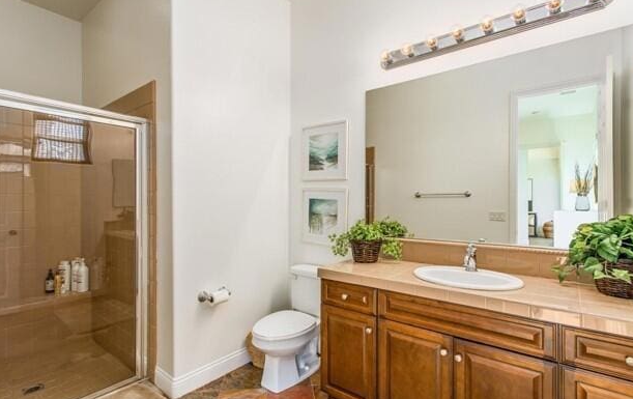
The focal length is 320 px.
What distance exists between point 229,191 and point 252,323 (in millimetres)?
1053

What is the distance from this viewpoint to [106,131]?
2.15 meters

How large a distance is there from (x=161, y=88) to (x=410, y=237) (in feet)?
6.31

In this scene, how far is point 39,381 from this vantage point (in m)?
2.06

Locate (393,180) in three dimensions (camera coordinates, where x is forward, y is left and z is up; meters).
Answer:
(2.22, -0.53, 0.13)

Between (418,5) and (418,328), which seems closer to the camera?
(418,328)

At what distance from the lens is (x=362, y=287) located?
5.73 ft

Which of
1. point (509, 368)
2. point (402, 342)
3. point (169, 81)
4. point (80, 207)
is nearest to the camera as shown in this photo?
point (509, 368)

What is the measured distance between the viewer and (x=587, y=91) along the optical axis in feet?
5.33

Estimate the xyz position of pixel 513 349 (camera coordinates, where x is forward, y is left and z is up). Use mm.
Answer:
(1328, -805, -615)

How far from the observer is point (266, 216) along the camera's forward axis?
2626 mm

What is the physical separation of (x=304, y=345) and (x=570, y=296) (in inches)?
58.6

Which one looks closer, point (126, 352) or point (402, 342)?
point (402, 342)

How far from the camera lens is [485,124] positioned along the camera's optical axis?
6.24ft

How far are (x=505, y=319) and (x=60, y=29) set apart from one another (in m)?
4.23

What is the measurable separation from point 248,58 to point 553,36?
6.43 feet

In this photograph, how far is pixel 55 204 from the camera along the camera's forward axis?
2393 millimetres

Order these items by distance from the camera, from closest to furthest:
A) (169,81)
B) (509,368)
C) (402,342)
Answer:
(509,368) → (402,342) → (169,81)

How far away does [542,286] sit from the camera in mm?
1526

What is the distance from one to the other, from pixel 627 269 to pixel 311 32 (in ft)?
8.29

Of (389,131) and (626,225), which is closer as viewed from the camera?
(626,225)

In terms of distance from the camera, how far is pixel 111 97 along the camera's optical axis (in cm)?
265

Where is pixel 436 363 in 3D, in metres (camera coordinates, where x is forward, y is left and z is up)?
(1.50, -0.56, -0.76)
